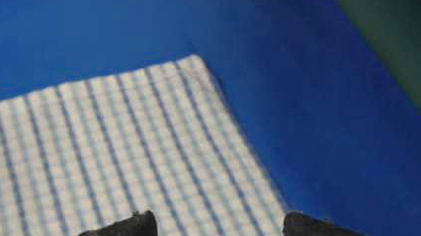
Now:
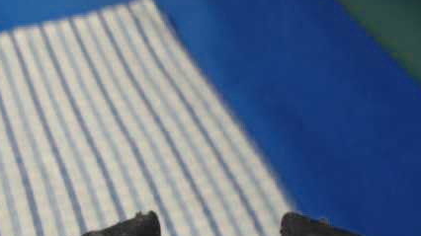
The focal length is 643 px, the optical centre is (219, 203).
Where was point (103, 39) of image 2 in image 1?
[149, 102]
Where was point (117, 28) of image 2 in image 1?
[164, 90]
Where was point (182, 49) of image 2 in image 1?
[229, 123]
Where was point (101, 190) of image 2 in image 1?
out of view
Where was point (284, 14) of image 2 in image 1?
[333, 89]
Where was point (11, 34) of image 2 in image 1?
[56, 88]
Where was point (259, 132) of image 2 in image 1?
hidden
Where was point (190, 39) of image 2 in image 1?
[237, 112]
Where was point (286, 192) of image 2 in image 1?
out of view
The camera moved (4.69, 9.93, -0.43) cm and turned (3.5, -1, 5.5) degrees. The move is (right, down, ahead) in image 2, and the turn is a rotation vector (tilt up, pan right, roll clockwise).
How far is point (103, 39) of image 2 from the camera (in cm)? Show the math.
Same point in image 1: (149, 102)
Lens distortion: small
Corrected for the turn = (149, 102) rotated by (-3.5, 1, -5.5) degrees = (153, 149)
Disparity in y = 149 - 39 = 110 px
Pixels from centre = 149 - 203 = -54 px
Depth = (focal length * move down - pixels from centre * move ahead) / disparity = (643 * 9.93 - (-54) * (-0.43)) / 110 = (6384.99 - 23.22) / 110 = 6361.77 / 110 = 57.8 cm
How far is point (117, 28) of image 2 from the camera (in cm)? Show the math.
Same point in image 1: (164, 90)
Lens distortion: small
Corrected for the turn = (164, 90) rotated by (-3.5, 1, -5.5) degrees = (167, 135)
Disparity in y = 135 - 28 = 107 px
Pixels from centre = 135 - 203 = -68 px
Depth = (focal length * move down - pixels from centre * move ahead) / disparity = (643 * 9.93 - (-68) * (-0.43)) / 107 = (6384.99 - 29.24) / 107 = 6355.75 / 107 = 59.4 cm
